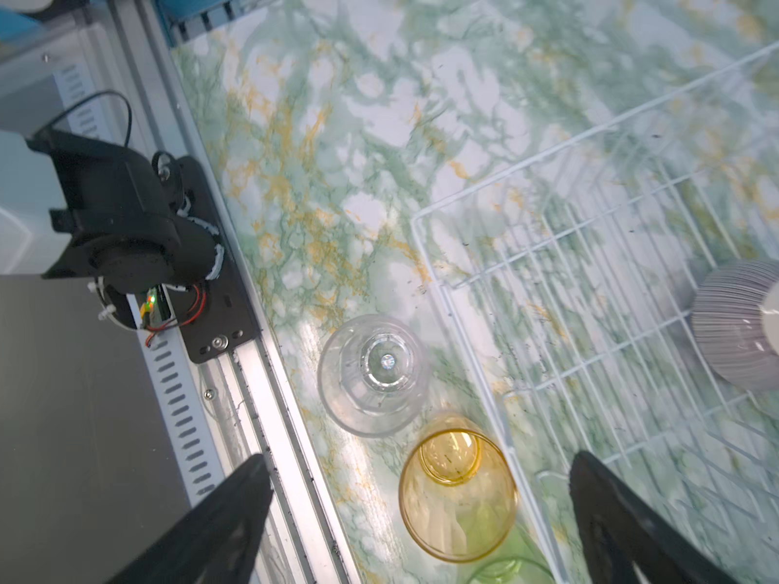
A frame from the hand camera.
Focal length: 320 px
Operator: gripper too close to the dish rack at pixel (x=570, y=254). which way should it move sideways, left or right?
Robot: left
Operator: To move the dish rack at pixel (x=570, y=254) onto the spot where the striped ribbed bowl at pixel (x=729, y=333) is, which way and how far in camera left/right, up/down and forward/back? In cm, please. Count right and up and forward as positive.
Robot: 9.9, -6.7, -7.2
